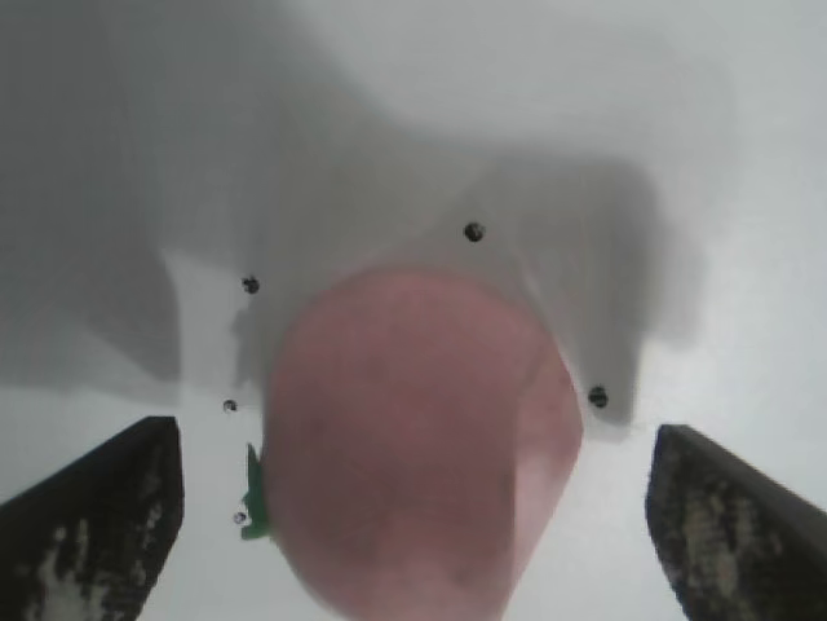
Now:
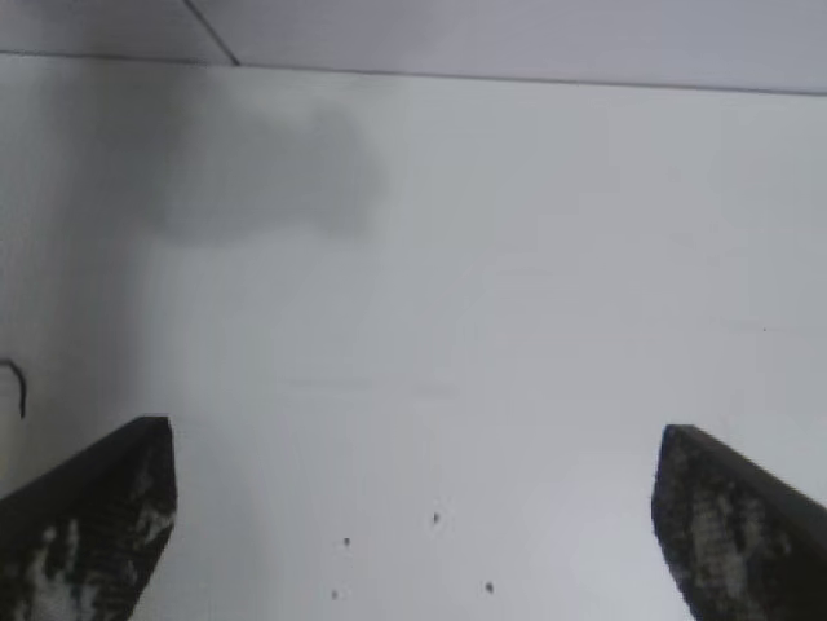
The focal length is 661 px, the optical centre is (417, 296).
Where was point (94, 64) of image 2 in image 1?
out of view
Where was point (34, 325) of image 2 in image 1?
out of view
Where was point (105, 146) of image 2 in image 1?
out of view
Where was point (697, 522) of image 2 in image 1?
on the gripper
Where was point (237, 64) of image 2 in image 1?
out of view
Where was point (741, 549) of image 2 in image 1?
on the gripper
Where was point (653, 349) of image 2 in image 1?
out of view
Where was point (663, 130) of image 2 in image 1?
out of view
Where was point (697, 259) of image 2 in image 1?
out of view
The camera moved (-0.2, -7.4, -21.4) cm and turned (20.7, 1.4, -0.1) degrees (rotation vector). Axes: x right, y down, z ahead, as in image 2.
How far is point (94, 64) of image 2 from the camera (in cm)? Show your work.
Same point in image 1: out of view, so can't triangulate
Estimated depth ~ 37.7 cm
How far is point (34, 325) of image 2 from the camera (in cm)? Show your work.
Same point in image 1: out of view, so can't triangulate
Estimated depth ~ 36.6 cm
